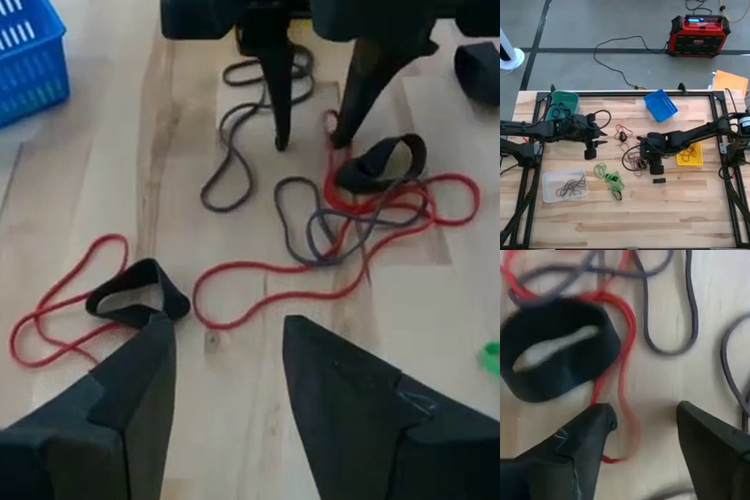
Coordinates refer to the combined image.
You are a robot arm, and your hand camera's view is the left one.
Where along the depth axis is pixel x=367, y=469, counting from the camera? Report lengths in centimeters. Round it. About 7cm from the camera.
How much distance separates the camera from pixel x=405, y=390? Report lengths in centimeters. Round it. It's about 7cm away.
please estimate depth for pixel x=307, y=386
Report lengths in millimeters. Approximately 90mm.
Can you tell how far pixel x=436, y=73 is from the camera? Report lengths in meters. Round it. Looks like 0.34m.
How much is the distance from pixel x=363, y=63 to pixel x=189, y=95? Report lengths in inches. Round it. I'd say 5in.
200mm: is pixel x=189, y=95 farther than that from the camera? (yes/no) Yes.
